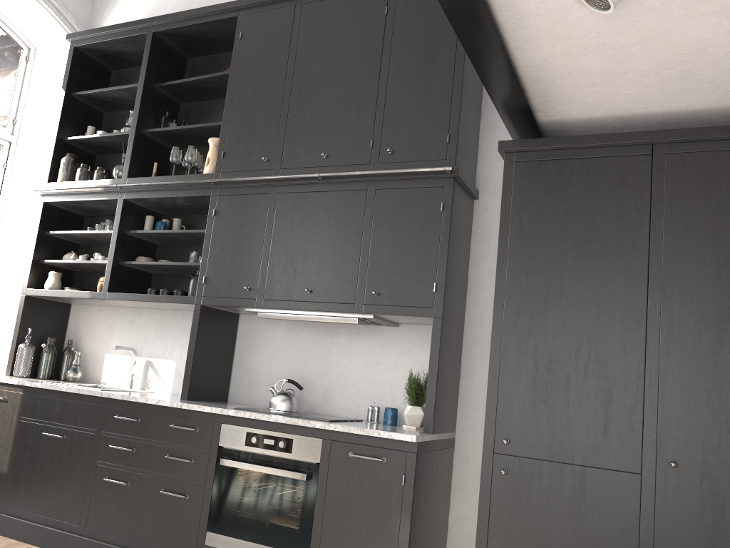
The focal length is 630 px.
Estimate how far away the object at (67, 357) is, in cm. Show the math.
Edge pixels: (72, 339), (60, 379)
True size ≈ 31.1 cm
Apparent size = √((72 - 60)² + (379 - 339)²) = 42 px
Distance from the camera = focal length × true size / apparent size = 630 × 31.1 / 42 = 466.5 cm
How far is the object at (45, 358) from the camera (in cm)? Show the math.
Edge pixels: (50, 337), (44, 379)
True size ≈ 30.8 cm
Apparent size = √((50 - 44)² + (379 - 337)²) = 42 px
Distance from the camera = focal length × true size / apparent size = 630 × 30.8 / 42 = 462.0 cm
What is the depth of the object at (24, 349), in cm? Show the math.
Edge pixels: (30, 327), (20, 377)
True size ≈ 35.9 cm
Apparent size = √((30 - 20)² + (377 - 327)²) = 51 px
Distance from the camera = focal length × true size / apparent size = 630 × 35.9 / 51 = 443.5 cm
